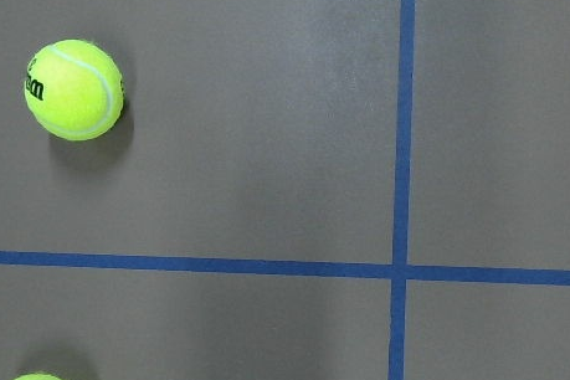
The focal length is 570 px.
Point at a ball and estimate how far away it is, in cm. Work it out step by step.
Pixel: (73, 88)
Opposite edges: (24, 90), (123, 90)
Span in pixels = 123 - 24 = 99 px
Physical span ~ 6.6 cm
Depth = focal length * physical span / span in pixels = 570 * 6.6 / 99 = 38.0 cm
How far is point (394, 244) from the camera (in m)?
0.398
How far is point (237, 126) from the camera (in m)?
0.425
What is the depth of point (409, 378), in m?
0.388
